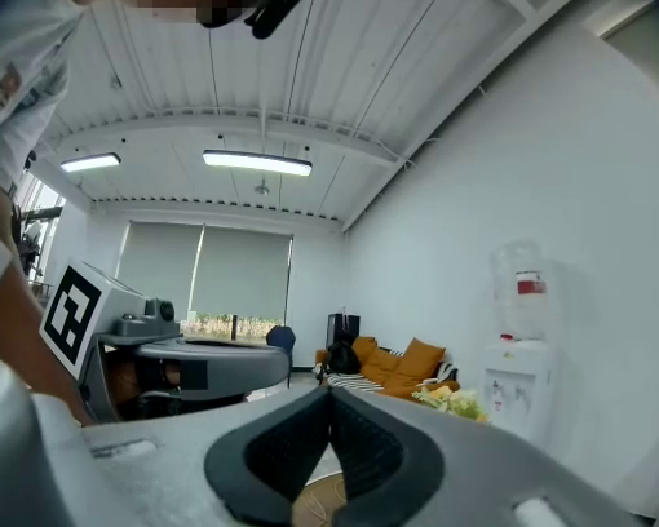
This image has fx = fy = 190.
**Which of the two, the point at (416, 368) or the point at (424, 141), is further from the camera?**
point at (424, 141)

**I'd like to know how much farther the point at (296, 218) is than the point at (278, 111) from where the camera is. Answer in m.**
1.90

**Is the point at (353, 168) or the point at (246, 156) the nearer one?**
point at (246, 156)

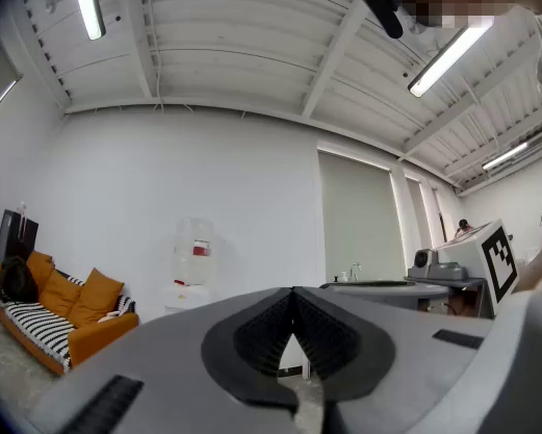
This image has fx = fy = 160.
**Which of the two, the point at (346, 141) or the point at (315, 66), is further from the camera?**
point at (346, 141)

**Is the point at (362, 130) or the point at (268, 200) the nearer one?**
point at (268, 200)

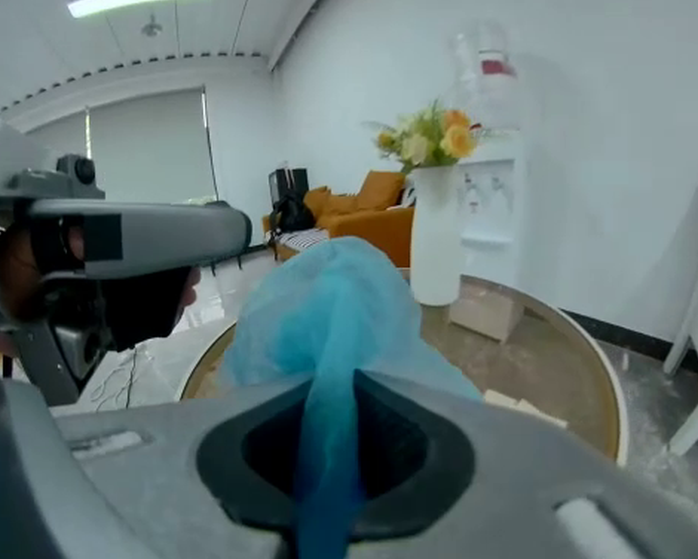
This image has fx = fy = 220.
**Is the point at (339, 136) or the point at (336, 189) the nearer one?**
point at (339, 136)

